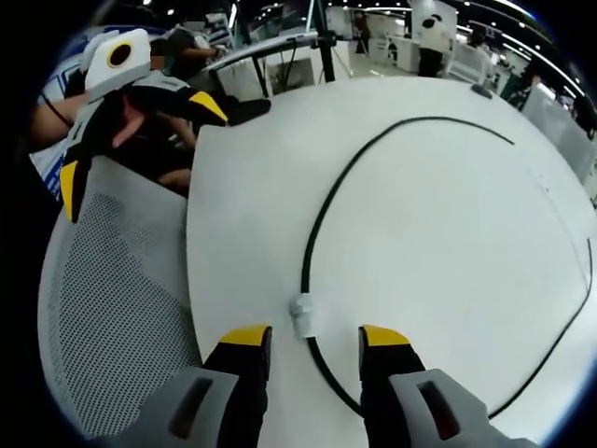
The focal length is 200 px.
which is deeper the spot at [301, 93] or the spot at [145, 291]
spot at [301, 93]
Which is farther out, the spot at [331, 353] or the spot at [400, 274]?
spot at [400, 274]
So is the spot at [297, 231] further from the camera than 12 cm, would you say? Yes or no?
yes
